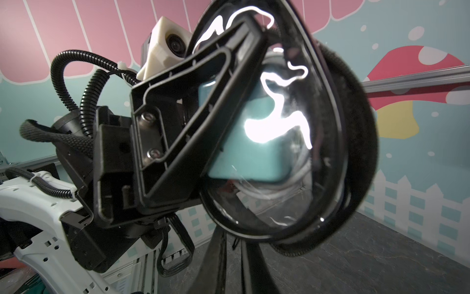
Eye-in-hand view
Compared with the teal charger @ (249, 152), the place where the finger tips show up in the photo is lower.
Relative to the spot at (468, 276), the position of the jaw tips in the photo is higher.
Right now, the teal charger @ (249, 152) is 5.4 centimeters from the gripper tips.
